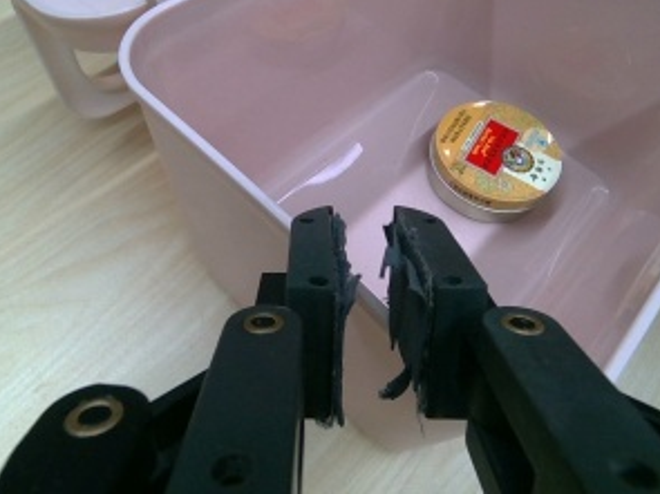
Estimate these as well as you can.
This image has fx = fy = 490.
To pick up the round gold candy tin, how wide is it across? Use a full sentence.
Answer: To fit around the round gold candy tin, the fingers should spread 0.070 metres.
How far into the scene is the round gold candy tin, counting from the camera? Use a full sentence.
Answer: From where the picture was taken, the round gold candy tin is about 0.264 metres away.
